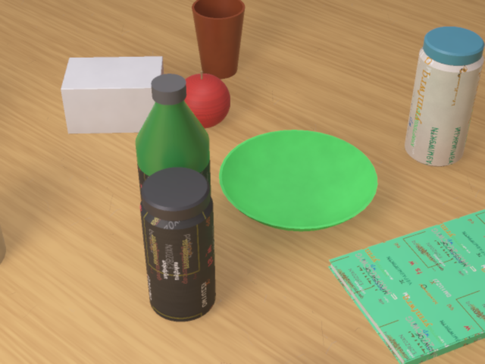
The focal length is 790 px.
[request] What's the z-distance of the box at <108, 93> from the camera?
[reply] 0.932 meters
[request] Which is further into the scene, point <282, 227> or point <172, 58>?
[reply] point <172, 58>
[request] What's the 3D distance the bowl at <298, 180> to the jar at <444, 95>?
[reply] 0.183 meters
[request] At what distance from the camera does point <301, 22> appear?
[reply] 1.191 meters
[request] Has point <358, 208> got more than 2 meters of space between it and the camera? (yes/no)
[reply] no
[request] what depth is the bowl at <298, 180> at
[reply] 0.891 meters
[request] Checking: how far is the box at <108, 93> from point <460, 138>?
[reply] 0.407 meters
[request] Where along the depth axis is the jar at <444, 95>, counting from the camera?
[reply] 0.850 meters
